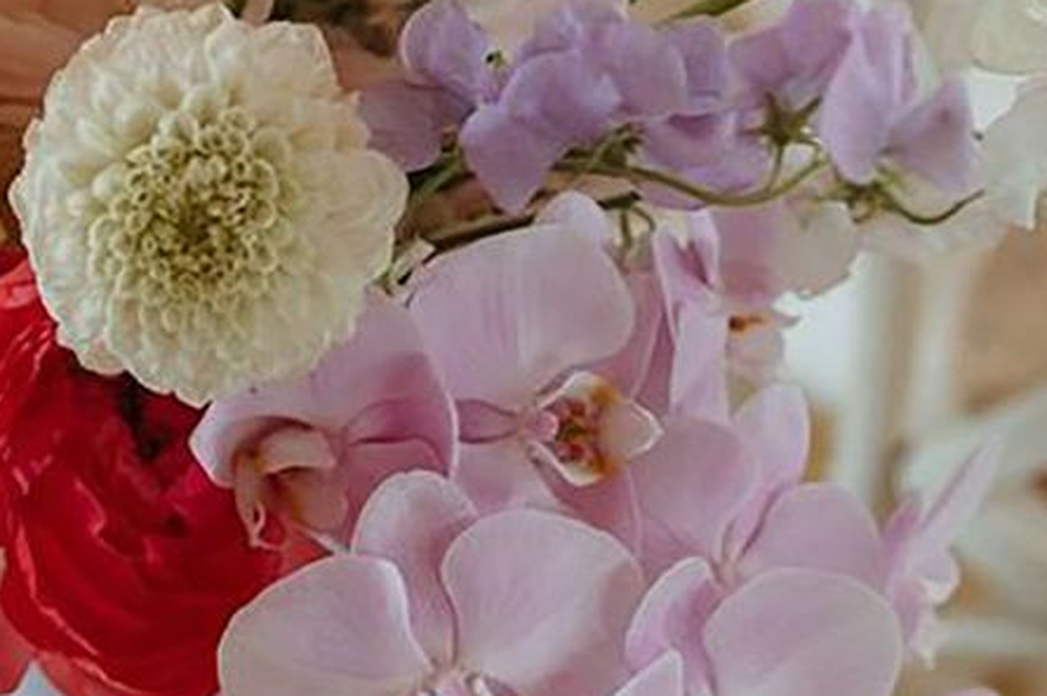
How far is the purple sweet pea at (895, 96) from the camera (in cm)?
66.3
